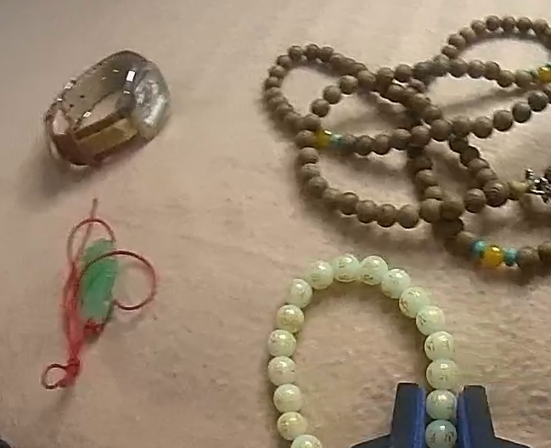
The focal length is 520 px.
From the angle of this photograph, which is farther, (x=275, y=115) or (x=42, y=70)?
(x=42, y=70)

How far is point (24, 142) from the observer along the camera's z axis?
25.1 cm

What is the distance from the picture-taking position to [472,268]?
134 millimetres

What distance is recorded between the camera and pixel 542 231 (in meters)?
0.133

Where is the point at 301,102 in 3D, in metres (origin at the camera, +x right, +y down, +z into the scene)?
(0.009, -0.046, 0.195)

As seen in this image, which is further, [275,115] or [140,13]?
[140,13]

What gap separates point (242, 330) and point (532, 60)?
5.63 inches

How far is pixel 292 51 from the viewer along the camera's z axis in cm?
20.7

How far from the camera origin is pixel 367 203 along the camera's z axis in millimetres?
149

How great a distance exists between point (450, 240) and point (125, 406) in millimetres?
108

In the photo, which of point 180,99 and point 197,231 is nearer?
point 197,231

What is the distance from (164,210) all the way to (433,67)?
4.18 inches

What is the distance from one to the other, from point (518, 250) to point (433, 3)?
0.446 ft

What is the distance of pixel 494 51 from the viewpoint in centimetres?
18.3

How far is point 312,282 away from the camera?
14.5cm

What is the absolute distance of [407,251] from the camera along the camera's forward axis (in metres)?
0.144

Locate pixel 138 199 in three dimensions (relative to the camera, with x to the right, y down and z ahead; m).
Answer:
(-0.052, -0.009, 0.193)

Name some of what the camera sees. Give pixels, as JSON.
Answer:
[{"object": "pale green bead bracelet", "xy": [359, 368]}, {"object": "red cord", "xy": [100, 288]}]
